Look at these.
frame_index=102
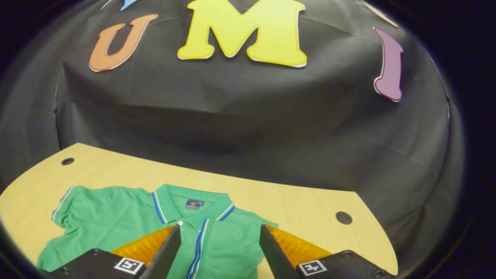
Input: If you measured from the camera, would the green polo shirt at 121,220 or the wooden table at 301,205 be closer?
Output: green polo shirt
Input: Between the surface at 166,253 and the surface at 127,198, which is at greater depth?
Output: surface at 127,198
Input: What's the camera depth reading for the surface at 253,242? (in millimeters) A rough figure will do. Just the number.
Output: 218
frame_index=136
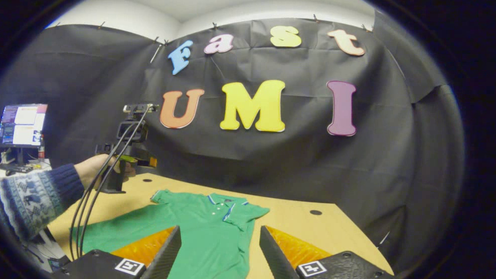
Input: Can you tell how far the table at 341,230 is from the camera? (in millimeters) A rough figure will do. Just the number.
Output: 383
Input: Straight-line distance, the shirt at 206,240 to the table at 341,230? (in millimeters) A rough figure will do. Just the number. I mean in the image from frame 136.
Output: 432
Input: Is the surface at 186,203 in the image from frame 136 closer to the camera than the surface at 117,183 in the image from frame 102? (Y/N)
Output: N
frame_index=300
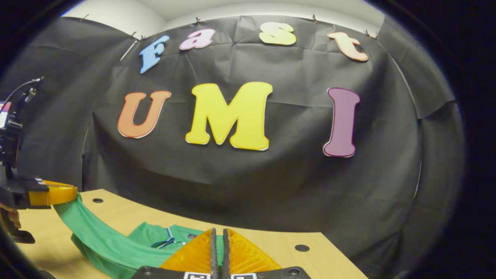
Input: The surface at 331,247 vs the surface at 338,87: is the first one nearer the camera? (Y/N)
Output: Y
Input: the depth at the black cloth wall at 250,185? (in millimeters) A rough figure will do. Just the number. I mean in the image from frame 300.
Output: 586
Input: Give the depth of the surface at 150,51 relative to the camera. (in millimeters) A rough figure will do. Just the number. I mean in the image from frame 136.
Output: 1109
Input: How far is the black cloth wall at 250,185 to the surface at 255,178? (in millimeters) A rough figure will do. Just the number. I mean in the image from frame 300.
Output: 34
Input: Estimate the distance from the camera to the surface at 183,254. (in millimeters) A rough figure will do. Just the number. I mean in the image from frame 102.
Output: 165
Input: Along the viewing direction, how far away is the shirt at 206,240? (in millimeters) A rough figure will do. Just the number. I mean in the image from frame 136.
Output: 294
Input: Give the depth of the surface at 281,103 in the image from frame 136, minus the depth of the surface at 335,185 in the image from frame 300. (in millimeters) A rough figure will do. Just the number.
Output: 235
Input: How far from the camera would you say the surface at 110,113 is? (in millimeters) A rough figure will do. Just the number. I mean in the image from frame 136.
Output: 731
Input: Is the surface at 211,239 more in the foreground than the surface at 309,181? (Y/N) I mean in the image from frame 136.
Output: Y
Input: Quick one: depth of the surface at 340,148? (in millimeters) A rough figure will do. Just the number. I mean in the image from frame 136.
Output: 680
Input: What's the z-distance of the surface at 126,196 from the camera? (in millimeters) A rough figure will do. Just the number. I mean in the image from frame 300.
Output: 626
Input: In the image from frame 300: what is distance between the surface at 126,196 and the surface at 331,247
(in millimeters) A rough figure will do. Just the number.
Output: 1012
